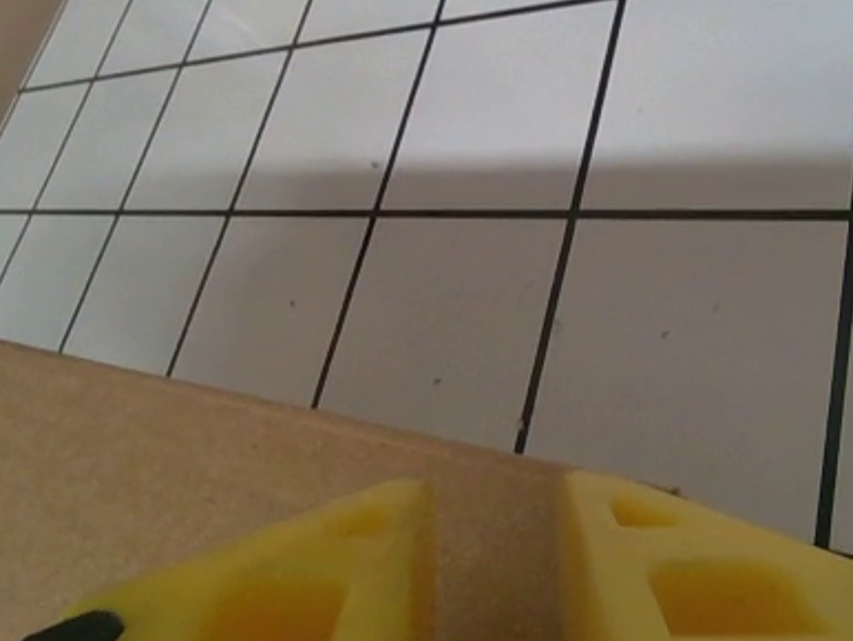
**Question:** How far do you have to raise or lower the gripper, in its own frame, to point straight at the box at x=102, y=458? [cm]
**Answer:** Shift 4.5 cm down.

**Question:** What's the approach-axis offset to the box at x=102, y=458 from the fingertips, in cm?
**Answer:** Roughly 5.7 cm.

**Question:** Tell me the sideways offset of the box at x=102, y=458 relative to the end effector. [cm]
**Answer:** Just about 7.3 cm to the left.

